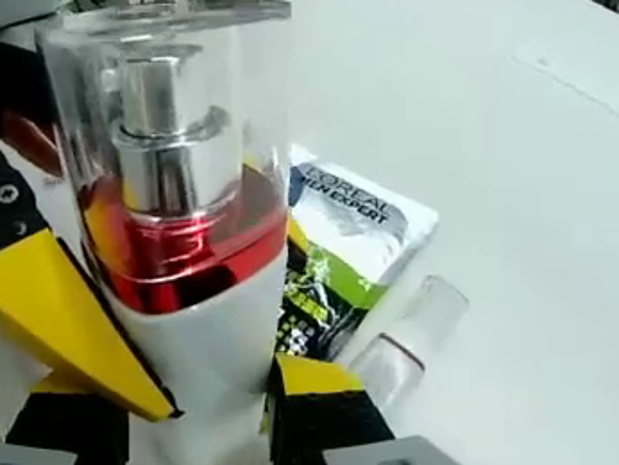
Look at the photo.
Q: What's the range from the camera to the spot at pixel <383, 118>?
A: ~0.296 m
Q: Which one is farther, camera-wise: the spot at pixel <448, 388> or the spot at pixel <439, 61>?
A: The spot at pixel <439, 61>
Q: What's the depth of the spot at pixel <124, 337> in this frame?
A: ~0.070 m
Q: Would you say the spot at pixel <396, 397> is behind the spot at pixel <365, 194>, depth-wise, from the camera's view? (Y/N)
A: N
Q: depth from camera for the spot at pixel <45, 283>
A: ~0.061 m
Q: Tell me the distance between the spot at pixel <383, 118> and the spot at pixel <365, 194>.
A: ~0.090 m
